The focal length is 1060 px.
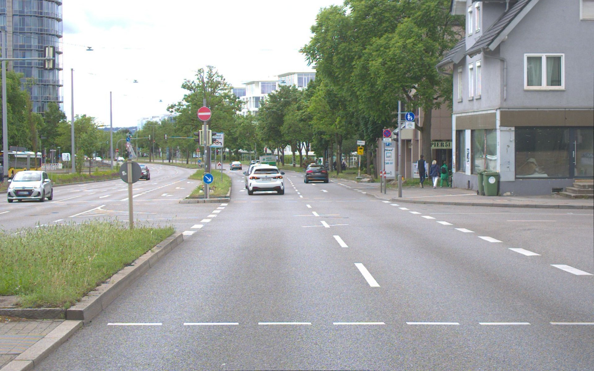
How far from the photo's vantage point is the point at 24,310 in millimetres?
9876

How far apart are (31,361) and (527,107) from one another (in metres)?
37.6

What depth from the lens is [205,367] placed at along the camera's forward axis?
8074mm

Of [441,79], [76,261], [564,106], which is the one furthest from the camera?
[441,79]

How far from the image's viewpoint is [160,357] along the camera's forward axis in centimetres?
840

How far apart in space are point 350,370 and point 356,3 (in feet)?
192

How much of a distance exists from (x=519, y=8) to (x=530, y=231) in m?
23.7

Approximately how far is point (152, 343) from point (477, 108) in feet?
142

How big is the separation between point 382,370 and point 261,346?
136 cm

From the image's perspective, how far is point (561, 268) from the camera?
52.2 feet

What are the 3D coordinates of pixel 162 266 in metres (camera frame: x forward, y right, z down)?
(15.14, -1.90, 1.20)

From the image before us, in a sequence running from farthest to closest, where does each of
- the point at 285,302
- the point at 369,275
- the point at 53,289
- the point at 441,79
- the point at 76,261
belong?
the point at 441,79 → the point at 369,275 → the point at 76,261 → the point at 285,302 → the point at 53,289

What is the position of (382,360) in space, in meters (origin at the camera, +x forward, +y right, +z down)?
(8.37, 0.69, 1.40)

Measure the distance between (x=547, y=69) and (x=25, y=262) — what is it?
34211 millimetres

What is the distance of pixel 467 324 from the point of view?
33.8 ft

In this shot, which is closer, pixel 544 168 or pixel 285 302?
pixel 285 302

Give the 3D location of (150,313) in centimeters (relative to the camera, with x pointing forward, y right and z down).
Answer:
(1082, -148, 134)

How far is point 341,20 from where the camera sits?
6034cm

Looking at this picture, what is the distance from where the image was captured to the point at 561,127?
4378cm

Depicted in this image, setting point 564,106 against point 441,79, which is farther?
point 441,79

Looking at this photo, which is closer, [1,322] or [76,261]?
[1,322]

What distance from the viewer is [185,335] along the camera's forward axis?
9479 millimetres

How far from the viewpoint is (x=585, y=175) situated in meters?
43.8
